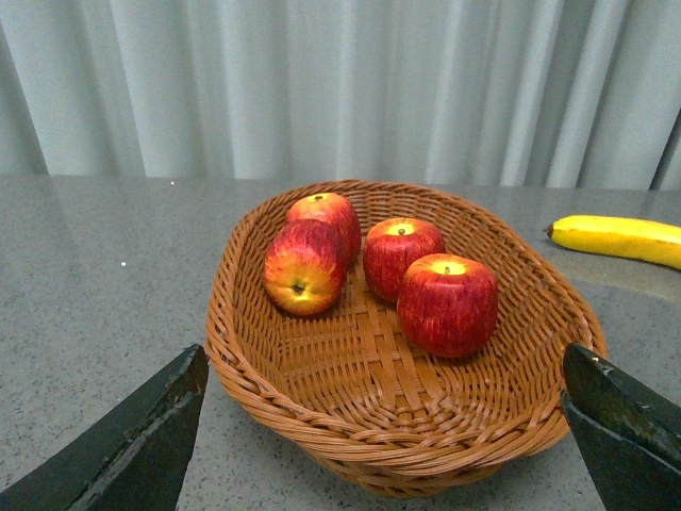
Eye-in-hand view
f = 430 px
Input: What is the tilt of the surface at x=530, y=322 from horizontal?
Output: 60°
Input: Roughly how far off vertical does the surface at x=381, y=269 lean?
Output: 8°
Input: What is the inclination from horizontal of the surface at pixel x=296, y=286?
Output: 88°
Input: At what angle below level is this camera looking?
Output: 29°
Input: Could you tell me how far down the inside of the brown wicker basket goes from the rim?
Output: 5.9 cm
